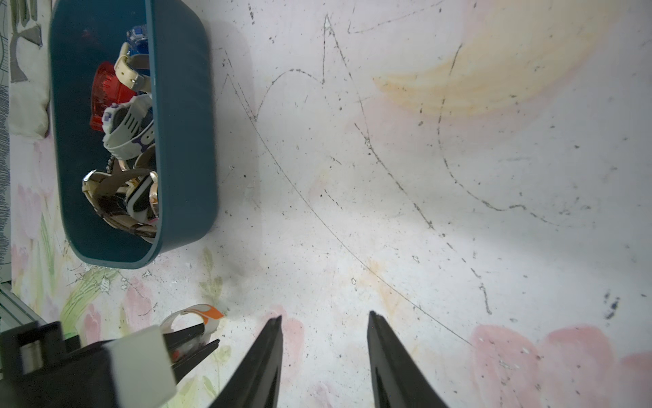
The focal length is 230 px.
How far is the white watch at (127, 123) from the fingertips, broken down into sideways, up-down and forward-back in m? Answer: left 0.182 / up 0.052 / forward 0.154
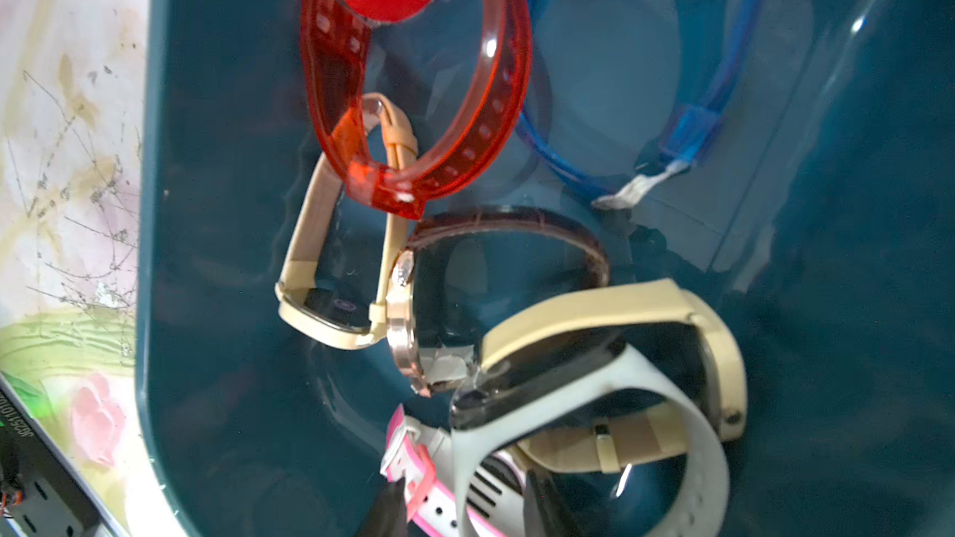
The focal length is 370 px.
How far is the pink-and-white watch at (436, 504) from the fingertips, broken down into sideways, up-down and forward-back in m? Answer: left 0.008 / down 0.015 / forward 0.010
